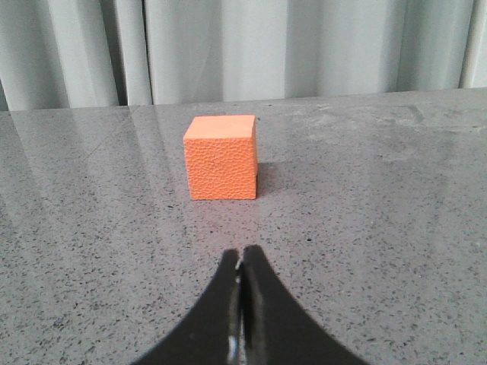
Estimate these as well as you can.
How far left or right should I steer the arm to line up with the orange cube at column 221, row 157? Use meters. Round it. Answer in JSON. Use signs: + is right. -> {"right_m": -0.02}
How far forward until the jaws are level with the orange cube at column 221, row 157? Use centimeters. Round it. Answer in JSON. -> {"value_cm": 21}
